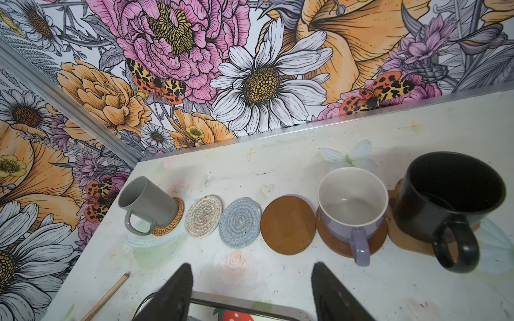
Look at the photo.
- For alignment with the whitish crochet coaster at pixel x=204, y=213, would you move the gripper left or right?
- left
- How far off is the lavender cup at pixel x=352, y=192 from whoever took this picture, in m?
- 0.309 m
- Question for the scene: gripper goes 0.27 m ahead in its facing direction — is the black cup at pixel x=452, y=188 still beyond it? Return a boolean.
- false
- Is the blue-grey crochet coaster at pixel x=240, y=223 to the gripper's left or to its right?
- left
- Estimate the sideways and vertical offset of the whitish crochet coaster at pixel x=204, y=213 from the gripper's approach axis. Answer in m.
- 0.115 m left, 0.207 m down
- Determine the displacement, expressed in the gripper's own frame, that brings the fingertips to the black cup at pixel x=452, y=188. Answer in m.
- 0.280 m right, 0.046 m down, 0.147 m forward
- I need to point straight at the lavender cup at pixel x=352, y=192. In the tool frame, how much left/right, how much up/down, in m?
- 0.176 m right, 0.083 m down
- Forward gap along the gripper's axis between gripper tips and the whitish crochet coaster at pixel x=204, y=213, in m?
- 0.298 m
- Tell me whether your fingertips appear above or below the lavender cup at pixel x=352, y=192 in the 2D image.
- below
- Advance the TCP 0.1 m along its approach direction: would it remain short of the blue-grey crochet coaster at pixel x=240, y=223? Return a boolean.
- true
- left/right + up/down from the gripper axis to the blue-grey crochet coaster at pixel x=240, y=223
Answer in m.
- 0.023 m left, 0.190 m down
